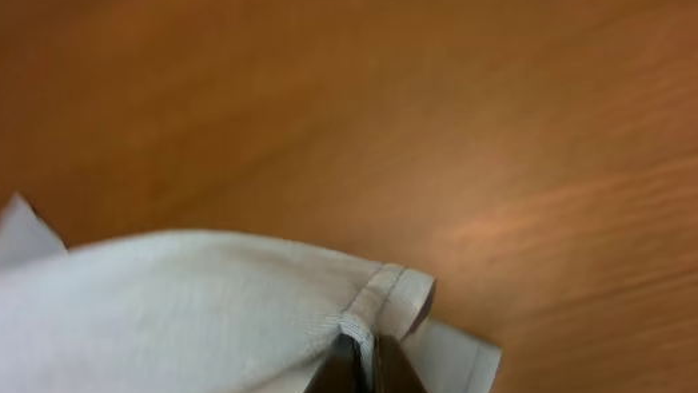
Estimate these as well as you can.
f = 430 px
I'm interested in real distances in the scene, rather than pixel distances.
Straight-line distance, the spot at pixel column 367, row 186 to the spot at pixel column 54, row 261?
318 mm
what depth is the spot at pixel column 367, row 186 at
348 mm
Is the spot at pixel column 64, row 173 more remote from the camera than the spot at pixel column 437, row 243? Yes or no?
yes
